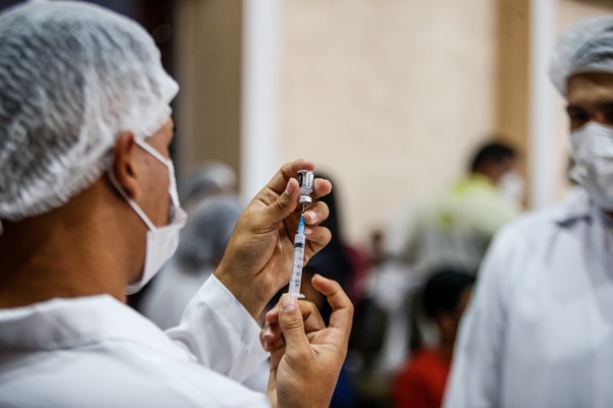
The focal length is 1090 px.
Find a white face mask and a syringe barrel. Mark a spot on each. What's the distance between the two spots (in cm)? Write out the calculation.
White face mask: at (155, 233), depth ≈ 113.7 cm
Syringe barrel: at (297, 264), depth ≈ 111.4 cm
Offset across the image ≈ 15.1 cm
Depth offset = 113.7 - 111.4 = 2.3 cm
Total distance = √(offset across the image² + depth offset²) = √(15.1² + 2.3²) = 15.3 cm
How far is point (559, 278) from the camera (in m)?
1.486
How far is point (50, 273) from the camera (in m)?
1.057
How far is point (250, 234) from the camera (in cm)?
117.0
